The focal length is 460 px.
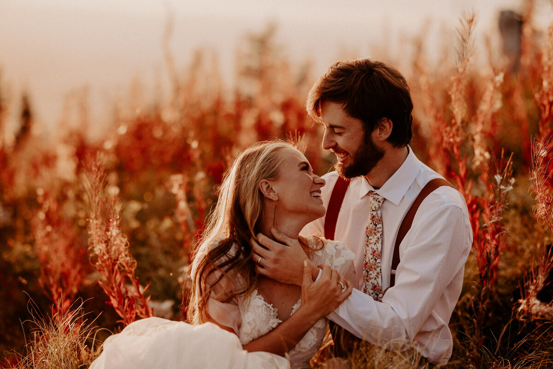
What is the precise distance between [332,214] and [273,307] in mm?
857

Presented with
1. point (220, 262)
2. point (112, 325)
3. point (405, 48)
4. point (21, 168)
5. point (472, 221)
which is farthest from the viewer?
point (21, 168)

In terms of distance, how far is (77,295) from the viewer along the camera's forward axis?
12.6ft

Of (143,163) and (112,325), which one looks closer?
(112,325)

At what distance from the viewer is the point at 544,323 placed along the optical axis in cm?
271

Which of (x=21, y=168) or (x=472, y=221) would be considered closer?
(x=472, y=221)

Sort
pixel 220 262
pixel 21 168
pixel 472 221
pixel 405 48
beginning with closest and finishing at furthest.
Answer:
pixel 220 262, pixel 472 221, pixel 405 48, pixel 21 168

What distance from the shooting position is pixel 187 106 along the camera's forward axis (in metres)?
6.45

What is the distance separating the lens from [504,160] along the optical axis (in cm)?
499

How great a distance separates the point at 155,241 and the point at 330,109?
2.61m

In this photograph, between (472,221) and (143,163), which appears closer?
(472,221)

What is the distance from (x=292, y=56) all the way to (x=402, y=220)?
636cm

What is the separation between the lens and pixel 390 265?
2.59 meters

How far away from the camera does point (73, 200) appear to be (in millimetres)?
5266

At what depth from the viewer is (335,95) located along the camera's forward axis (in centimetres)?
270

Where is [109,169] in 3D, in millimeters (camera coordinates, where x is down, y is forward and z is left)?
(-218, 6418, 2349)

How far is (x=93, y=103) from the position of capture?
327 inches

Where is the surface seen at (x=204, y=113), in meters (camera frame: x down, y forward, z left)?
(-1.14, 7.34, 1.16)

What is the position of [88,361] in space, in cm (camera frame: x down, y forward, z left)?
(103, 264, 109)

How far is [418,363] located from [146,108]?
21.8ft

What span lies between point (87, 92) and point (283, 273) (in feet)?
21.7

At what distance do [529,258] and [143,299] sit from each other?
2.82 meters

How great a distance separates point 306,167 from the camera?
8.27 ft
